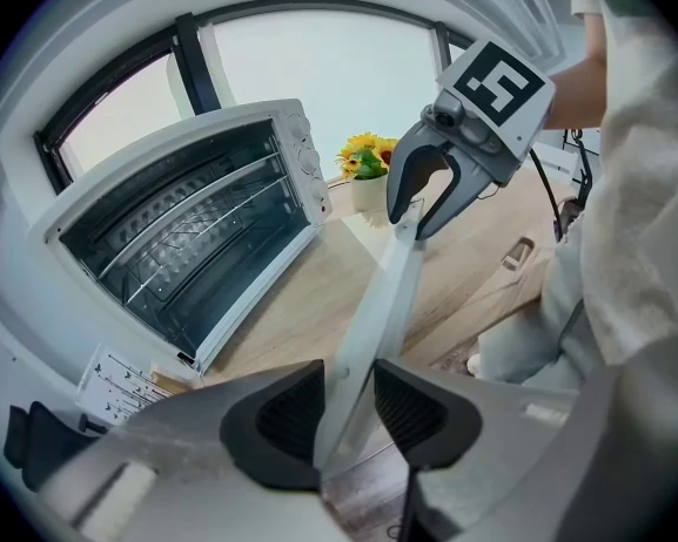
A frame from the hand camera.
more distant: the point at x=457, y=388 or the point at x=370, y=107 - the point at x=370, y=107
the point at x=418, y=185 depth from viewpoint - 19.5 centimetres
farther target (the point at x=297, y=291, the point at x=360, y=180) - the point at x=360, y=180
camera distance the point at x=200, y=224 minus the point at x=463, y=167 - 23.9 centimetres
